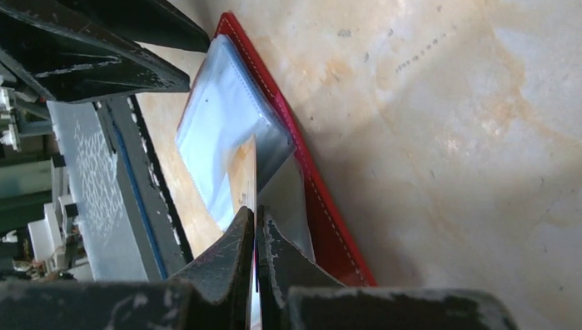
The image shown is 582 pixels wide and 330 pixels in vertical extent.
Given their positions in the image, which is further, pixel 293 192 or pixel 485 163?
pixel 293 192

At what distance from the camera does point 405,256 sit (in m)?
0.129

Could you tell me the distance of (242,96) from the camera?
17.3 cm

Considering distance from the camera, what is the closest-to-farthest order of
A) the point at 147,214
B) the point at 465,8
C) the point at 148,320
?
the point at 148,320 < the point at 465,8 < the point at 147,214

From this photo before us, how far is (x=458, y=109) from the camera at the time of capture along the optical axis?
0.105 m

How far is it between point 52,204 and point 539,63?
1.084m

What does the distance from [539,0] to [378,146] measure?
0.059m

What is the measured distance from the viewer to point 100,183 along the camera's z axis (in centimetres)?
49.6

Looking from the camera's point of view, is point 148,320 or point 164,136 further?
point 164,136

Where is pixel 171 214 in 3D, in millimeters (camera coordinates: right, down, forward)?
(-105, 44, 311)

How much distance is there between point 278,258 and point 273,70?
10.1cm

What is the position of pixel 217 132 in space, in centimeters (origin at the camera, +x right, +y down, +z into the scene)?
(-4.1, -1.8, 19.7)

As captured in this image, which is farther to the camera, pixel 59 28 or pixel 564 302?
pixel 59 28

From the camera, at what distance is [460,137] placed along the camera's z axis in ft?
0.350

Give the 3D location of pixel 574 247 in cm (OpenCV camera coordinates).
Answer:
(6.8, 2.0, 9.1)

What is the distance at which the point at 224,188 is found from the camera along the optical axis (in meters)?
0.205

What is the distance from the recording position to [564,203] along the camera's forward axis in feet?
0.298

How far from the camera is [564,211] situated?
91 mm

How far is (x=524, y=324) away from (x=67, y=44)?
0.708ft

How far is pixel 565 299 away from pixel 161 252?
1.052 feet

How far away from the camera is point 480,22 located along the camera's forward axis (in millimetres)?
97

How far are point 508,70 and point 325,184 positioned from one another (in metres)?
0.078

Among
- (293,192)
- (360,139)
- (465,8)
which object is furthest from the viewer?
(293,192)
